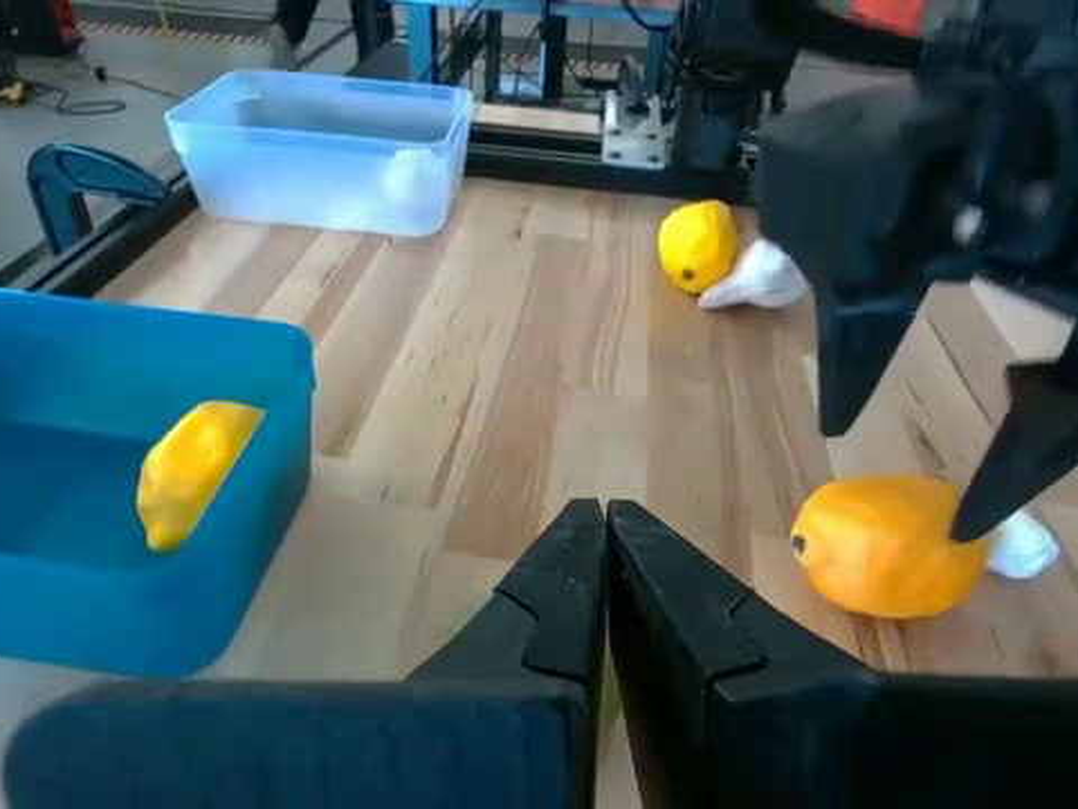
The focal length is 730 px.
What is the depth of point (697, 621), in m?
0.068
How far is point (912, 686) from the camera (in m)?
0.036
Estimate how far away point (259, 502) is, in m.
0.254
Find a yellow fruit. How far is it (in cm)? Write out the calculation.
Location: (198, 468)
Edge pixels: (145, 531), (229, 401)
Size in pixels = √((229 - 145)² + (531 - 401)²) = 155 px
Actual size ≈ 5.5 cm
Distance = focal length · actual size / size in pixels = 730 · 5.5 / 155 = 25.9 cm
